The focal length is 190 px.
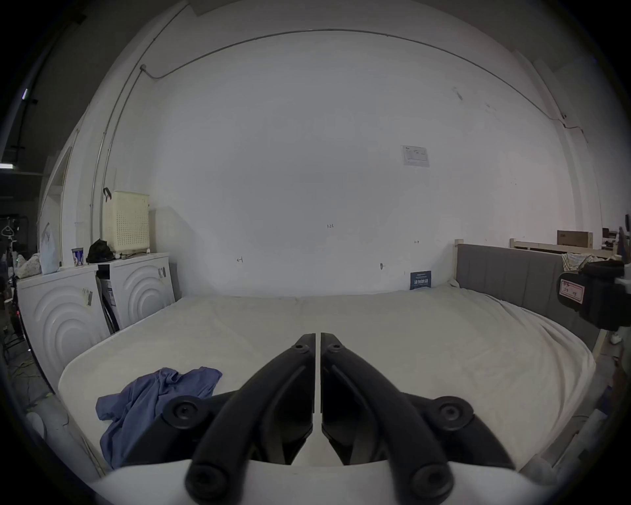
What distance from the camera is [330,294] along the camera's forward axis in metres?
1.248

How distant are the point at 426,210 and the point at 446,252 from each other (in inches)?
14.11

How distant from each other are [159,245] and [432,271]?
7.437 feet

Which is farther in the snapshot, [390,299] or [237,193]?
[237,193]

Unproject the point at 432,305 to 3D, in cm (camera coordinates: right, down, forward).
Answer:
(61.2, 27.8, 84.2)

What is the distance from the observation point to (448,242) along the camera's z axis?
118.5 centimetres

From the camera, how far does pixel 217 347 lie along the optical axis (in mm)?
579

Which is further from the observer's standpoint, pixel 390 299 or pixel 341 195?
pixel 341 195

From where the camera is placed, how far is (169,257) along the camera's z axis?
128.9 centimetres

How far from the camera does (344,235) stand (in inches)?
47.78

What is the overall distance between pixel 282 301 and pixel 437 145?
64.31 inches

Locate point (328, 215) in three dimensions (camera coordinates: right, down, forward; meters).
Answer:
(0.082, -0.244, 1.206)

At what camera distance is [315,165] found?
117.6cm

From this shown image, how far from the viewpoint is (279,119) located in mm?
1143

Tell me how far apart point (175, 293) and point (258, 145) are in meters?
1.396

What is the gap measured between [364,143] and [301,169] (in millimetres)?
488

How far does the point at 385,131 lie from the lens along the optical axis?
3.694 ft

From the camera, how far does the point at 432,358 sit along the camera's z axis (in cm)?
45.6

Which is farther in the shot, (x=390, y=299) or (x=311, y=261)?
(x=311, y=261)

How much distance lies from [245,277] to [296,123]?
117.9cm

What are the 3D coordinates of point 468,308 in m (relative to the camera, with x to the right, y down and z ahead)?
(0.756, 0.274, 0.704)
